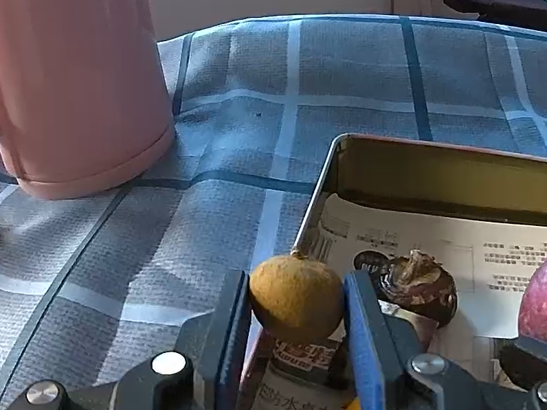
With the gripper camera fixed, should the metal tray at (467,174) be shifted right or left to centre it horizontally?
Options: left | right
left
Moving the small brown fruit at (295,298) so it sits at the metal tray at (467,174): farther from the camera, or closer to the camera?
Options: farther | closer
farther
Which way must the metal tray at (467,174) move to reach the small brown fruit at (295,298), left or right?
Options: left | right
left
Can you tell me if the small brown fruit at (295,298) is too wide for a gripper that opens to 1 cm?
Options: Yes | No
Yes
